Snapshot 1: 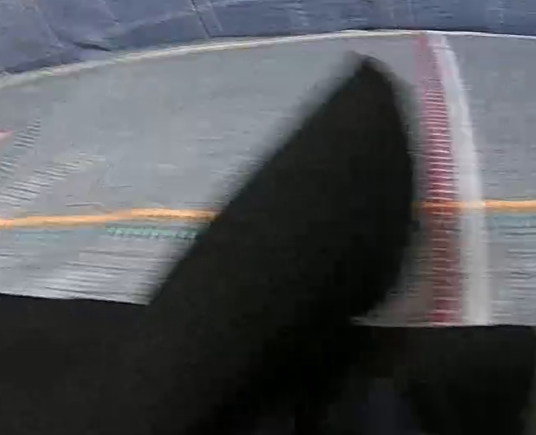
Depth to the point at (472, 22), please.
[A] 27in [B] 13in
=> B
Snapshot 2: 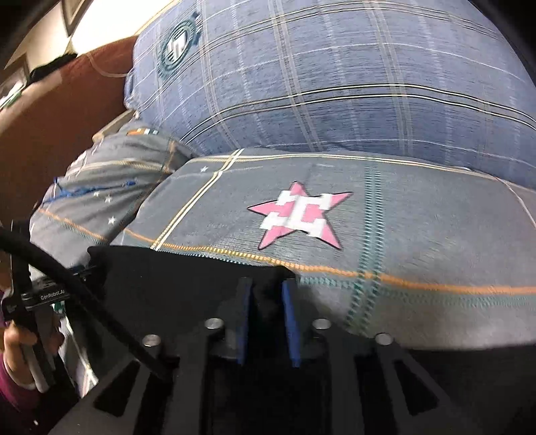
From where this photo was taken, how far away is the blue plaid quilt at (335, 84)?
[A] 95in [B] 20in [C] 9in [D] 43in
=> C
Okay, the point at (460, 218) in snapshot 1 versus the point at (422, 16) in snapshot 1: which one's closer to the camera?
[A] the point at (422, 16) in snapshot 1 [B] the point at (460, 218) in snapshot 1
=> B
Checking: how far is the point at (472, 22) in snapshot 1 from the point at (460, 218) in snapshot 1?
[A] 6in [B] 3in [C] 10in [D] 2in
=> C
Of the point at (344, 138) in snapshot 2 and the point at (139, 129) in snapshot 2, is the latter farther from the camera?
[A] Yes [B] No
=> A
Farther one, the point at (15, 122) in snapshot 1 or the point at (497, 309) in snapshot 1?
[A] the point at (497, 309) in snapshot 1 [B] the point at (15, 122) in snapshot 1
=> B
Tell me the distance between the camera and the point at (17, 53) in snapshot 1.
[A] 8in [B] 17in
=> B
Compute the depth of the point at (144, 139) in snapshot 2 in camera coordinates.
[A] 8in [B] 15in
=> B
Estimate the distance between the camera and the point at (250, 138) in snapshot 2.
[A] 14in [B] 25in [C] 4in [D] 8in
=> A
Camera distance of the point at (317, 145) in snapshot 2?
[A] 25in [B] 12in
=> B
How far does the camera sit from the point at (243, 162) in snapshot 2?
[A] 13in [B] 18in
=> A
